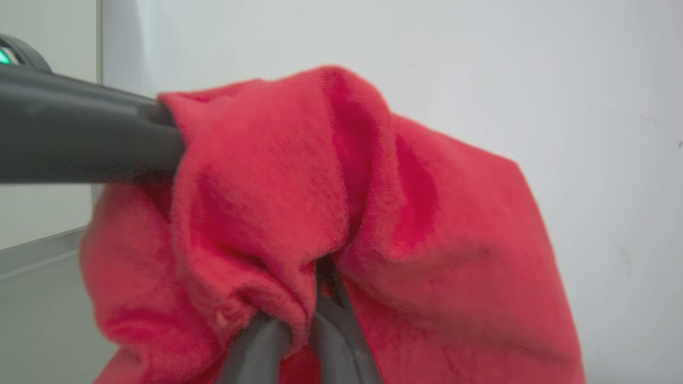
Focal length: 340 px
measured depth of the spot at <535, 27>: 501 millimeters
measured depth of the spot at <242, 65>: 721 millimeters
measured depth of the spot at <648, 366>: 502 millimeters
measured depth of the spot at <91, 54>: 699 millimeters
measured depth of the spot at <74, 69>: 656 millimeters
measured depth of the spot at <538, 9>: 496 millimeters
